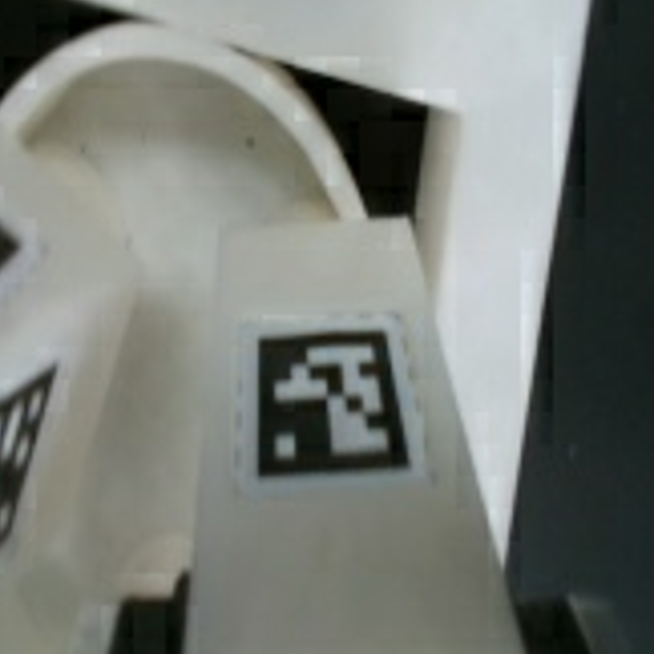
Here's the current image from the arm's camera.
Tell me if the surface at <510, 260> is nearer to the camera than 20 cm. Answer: Yep.
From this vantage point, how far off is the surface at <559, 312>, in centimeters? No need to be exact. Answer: Approximately 16 cm.
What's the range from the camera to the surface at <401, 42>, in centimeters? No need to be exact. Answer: Approximately 12 cm.
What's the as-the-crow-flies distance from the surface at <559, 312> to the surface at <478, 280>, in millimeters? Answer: Approximately 43 mm.
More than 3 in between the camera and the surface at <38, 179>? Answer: Yep.
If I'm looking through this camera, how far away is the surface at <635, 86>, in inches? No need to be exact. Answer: Approximately 6 in.
